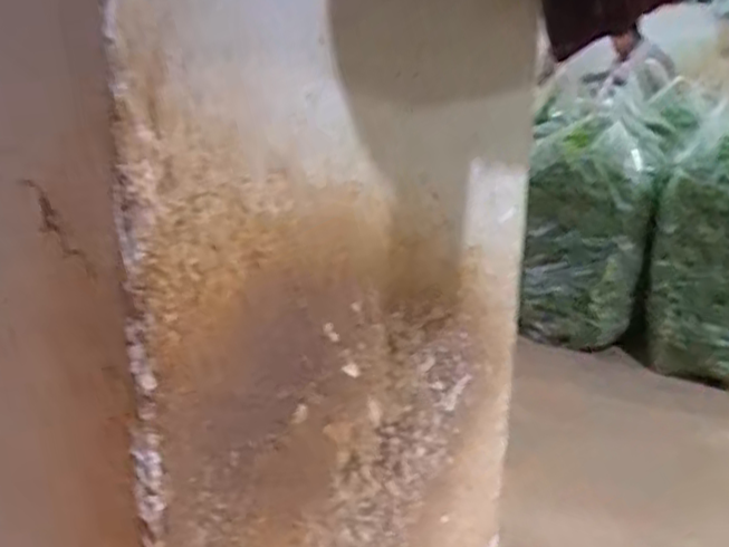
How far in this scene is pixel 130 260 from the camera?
30.1cm

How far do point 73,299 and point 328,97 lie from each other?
0.491ft

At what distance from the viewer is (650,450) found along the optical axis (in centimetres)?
154.9

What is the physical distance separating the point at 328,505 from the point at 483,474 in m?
0.225

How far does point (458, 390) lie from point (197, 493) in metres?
0.257

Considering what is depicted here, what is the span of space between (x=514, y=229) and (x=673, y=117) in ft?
5.890

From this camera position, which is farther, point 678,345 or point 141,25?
point 678,345

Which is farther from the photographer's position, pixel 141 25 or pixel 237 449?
pixel 237 449

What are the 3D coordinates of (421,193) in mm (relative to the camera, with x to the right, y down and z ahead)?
(34, -48, 467)

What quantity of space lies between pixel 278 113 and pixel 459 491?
14.25 inches

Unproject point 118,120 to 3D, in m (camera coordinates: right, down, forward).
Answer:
(-0.087, -0.054, 0.280)

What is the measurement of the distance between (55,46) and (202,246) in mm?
95

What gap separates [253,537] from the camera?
391 millimetres

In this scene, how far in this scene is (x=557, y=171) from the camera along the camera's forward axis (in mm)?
1855

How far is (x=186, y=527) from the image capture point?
0.351m

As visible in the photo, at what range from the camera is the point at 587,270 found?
180.1 centimetres

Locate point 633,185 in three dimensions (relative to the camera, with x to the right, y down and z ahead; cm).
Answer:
(59.1, -19.2, 171.1)

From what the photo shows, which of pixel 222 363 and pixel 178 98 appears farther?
pixel 222 363

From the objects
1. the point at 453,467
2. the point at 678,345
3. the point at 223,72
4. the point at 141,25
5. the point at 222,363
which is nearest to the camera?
the point at 141,25

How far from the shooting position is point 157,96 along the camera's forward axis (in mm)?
296

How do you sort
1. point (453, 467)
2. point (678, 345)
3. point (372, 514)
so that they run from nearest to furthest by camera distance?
1. point (372, 514)
2. point (453, 467)
3. point (678, 345)

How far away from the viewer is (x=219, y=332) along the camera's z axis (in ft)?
1.125

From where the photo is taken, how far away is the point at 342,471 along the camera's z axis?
44.9cm
